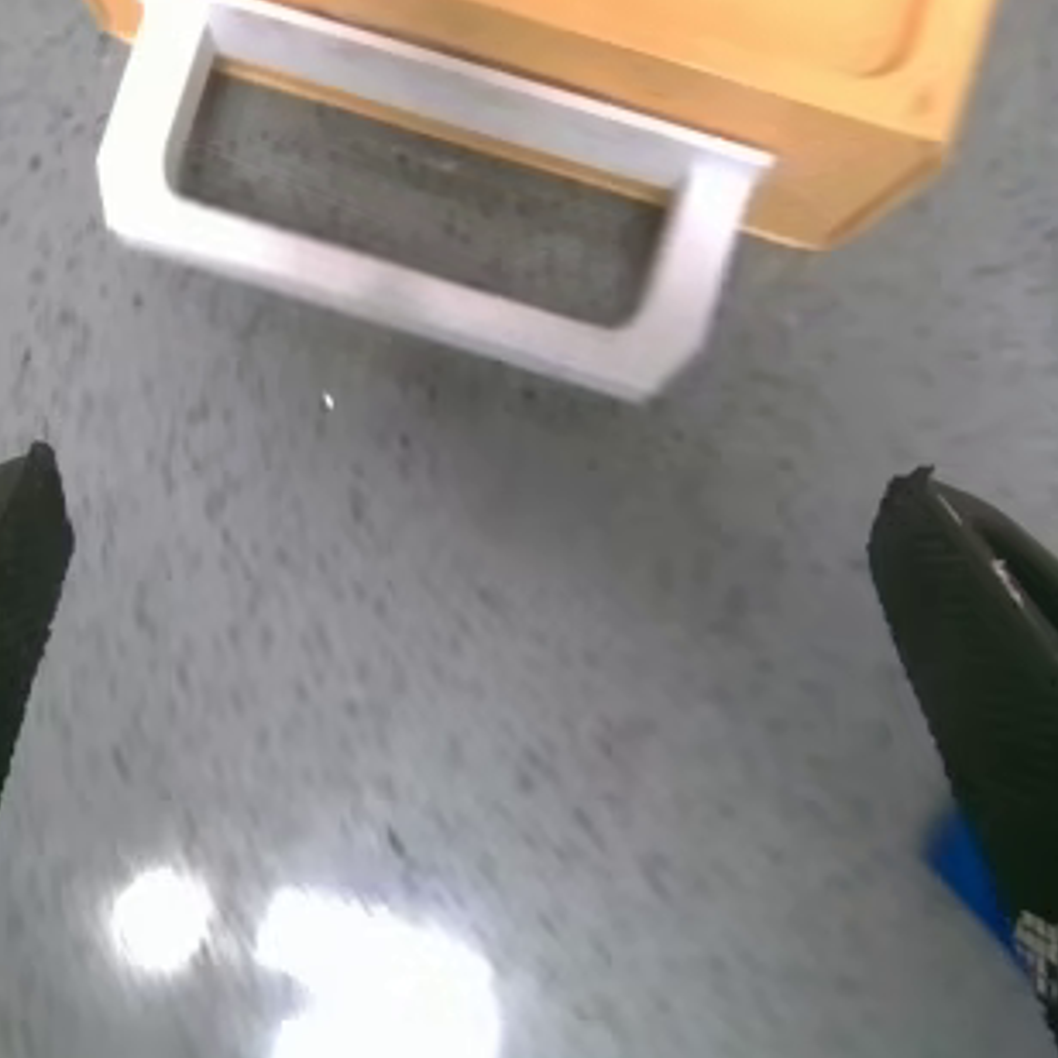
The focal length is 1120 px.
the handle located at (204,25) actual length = 0.145 metres
